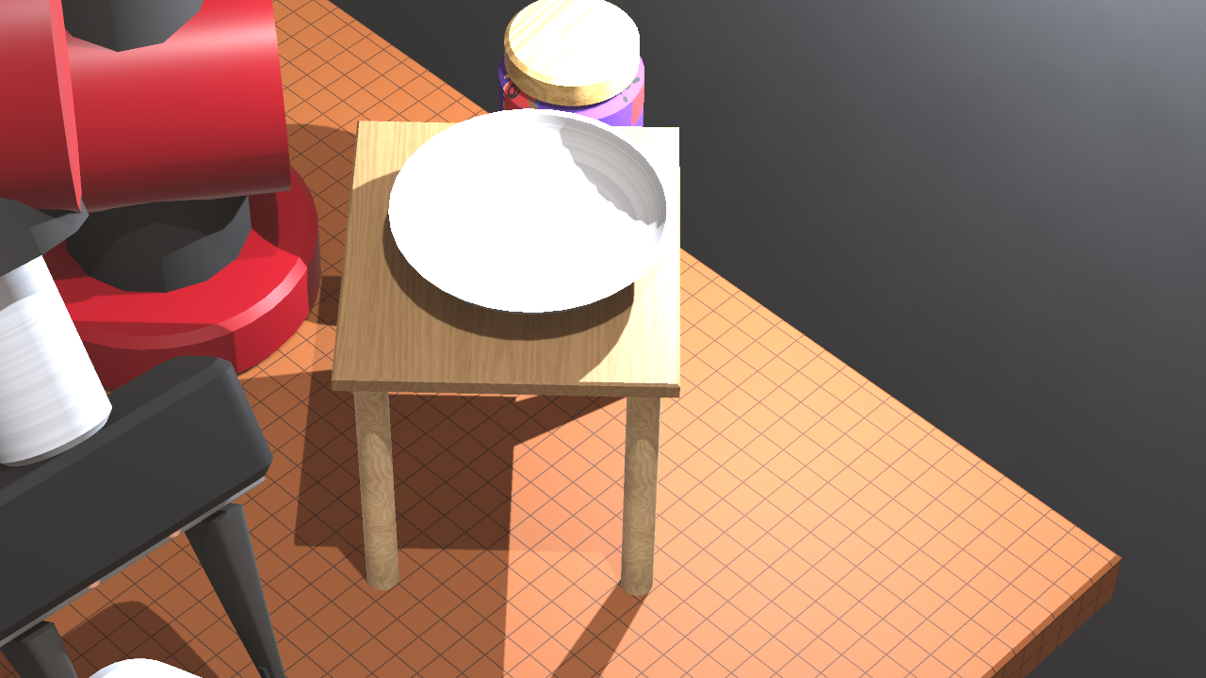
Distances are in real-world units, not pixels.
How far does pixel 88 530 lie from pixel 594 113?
1.106 ft

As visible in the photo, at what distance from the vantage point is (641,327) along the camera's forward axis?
1.143 m

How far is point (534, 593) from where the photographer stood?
1231 millimetres

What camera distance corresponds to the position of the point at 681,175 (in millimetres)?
1596

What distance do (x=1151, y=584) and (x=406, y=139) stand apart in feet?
1.614

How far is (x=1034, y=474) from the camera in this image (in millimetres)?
1512

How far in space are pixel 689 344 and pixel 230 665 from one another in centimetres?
25.6

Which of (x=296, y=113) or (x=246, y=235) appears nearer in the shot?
(x=246, y=235)

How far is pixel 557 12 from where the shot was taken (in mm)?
1257

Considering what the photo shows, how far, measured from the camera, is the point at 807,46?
1456 mm

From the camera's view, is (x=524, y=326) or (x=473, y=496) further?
(x=473, y=496)

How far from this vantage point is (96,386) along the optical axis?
1.002m

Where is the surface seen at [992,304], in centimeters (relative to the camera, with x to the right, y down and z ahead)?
(18.9, -1.7, 146.1)

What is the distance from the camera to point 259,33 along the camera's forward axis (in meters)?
1.210

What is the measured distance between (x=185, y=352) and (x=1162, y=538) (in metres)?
0.493

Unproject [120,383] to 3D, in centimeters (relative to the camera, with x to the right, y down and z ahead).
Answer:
(-20.7, 1.9, 129.3)

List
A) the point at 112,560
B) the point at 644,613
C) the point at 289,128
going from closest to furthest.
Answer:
1. the point at 112,560
2. the point at 644,613
3. the point at 289,128
